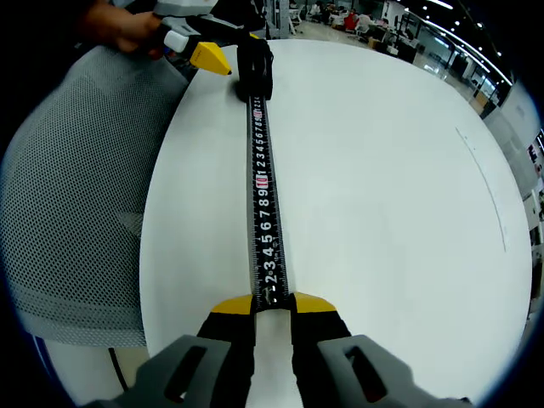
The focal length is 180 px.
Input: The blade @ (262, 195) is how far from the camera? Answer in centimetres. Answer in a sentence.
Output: From the lens, the blade @ (262, 195) is about 14.3 centimetres away.
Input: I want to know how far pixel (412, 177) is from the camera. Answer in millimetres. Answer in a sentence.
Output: Pixel (412, 177) appears at a camera distance of 164 millimetres.
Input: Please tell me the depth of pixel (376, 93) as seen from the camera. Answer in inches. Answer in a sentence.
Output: The camera is separated from pixel (376, 93) by 9.2 inches.
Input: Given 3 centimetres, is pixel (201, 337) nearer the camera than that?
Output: no
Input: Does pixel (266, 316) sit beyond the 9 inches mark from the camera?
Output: no
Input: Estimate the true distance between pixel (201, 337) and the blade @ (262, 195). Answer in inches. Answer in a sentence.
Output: The real-world distance between pixel (201, 337) and the blade @ (262, 195) is approximately 4.3 inches.
